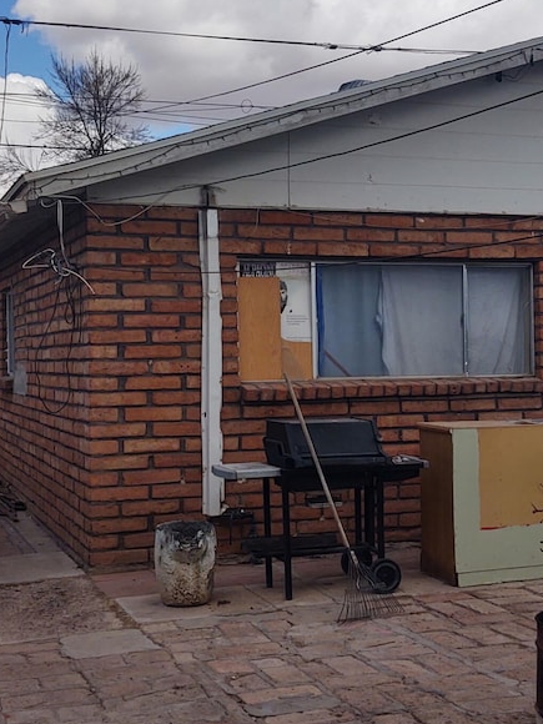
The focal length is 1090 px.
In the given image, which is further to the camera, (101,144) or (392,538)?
(101,144)

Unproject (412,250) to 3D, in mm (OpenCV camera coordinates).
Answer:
(1201, -951, 9185)

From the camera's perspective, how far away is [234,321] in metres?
8.65

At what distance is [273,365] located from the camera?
29.2ft

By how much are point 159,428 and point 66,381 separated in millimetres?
1272

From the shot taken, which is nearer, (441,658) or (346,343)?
(441,658)

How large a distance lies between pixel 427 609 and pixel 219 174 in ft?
12.3

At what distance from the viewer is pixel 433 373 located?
371 inches

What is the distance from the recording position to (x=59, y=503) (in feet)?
32.2

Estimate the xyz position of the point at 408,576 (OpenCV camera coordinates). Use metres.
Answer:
(1.02, 1.58, 8.06)

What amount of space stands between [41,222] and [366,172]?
3035mm

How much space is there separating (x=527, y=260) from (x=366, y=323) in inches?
61.3

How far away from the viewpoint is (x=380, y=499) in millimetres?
7722

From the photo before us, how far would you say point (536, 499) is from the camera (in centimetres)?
780

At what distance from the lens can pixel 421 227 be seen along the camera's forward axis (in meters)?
9.21

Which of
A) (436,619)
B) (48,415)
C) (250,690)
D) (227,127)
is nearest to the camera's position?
(250,690)

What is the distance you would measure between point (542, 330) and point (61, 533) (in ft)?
15.1

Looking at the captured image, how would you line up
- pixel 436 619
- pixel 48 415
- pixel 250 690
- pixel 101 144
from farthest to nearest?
1. pixel 101 144
2. pixel 48 415
3. pixel 436 619
4. pixel 250 690

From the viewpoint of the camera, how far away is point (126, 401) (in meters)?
8.35

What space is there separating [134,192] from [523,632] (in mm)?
4299

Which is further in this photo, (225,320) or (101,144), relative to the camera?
(101,144)

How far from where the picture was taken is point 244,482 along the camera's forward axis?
8680 mm

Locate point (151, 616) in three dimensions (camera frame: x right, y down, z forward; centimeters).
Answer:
(-77, 164, 708)
